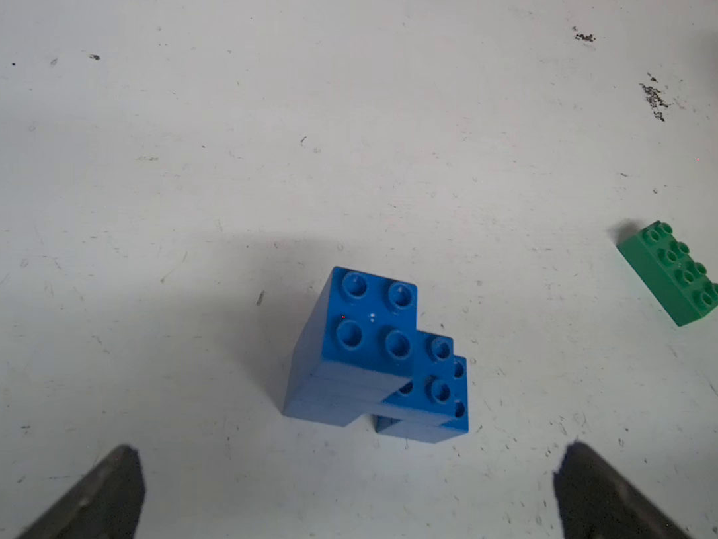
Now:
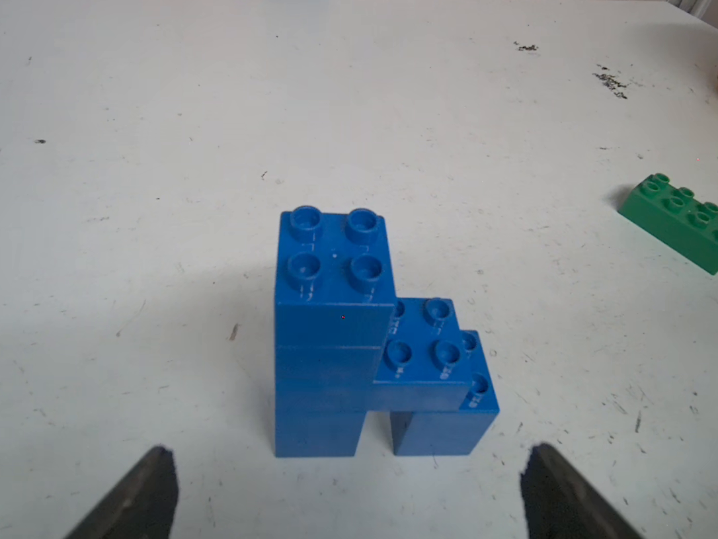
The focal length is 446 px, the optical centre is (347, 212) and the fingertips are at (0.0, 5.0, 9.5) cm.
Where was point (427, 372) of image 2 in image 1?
[421, 402]
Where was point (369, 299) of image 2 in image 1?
[395, 370]
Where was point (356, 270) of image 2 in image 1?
[389, 346]
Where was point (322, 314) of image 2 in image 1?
[357, 370]
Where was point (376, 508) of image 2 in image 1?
[355, 470]
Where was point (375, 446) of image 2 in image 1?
[363, 424]
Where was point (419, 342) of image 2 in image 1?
[419, 376]
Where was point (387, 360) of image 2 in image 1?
[393, 393]
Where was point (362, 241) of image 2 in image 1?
[396, 311]
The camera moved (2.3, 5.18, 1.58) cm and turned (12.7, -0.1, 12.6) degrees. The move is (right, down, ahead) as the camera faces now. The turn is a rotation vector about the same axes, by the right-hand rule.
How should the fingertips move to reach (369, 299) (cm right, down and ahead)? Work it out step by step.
In image 1: (395, 370)
Lens distortion: small
With the camera's turn undone = (395, 370) rotated by (-12.7, 0.1, -12.6) degrees = (450, 475)
Parallax in y = 475 - 299 = 176 px
Pixels from centre = 475 - 212 = 263 px
Depth = (focal length × move down - pixels from centre × move ahead) / parallax = (446 × 5.18 - 263 × 1.58) / 176 = (2310.28 - 415.54) / 176 = 1894.74 / 176 = 10.8 cm
Right of the camera ≈ 0.5 cm
Down from the camera ≈ 1.9 cm
From the fingertips = (right, down, depth) - fingertips = (0.5, 1.9, 10.8) - (0.0, 5.0, 9.5) = (0.5, -3.1, 1.3) cm
Would closing now pinch that exact spot? no
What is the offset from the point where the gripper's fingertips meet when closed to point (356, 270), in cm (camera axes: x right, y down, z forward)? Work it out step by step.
In image 1: (389, 346)
Lens distortion: small
With the camera's turn undone = (389, 346) rotated by (-12.7, 0.1, -12.6) degrees = (436, 448)
Parallax in y = 448 - 270 = 178 px
Pixels from centre = 448 - 212 = 236 px
Depth = (focal length × move down - pixels from centre × move ahead) / parallax = (446 × 5.18 - 236 × 1.58) / 178 = (2310.28 - 372.88) / 178 = 1937.4 / 178 = 10.9 cm
Right of the camera = (x - centre x) × depth / focal length = (356 - 347) × 10.9 / 446 = 0.2 cm
Down from the camera = (y - centre y) × depth / focal length = (270 - 212) × 10.9 / 446 = 1.4 cm
From the fingertips = (right, down, depth) - fingertips = (0.2, 1.4, 10.9) - (0.0, 5.0, 9.5) = (0.2, -3.6, 1.4) cm
Would closing now pinch that exact spot? no
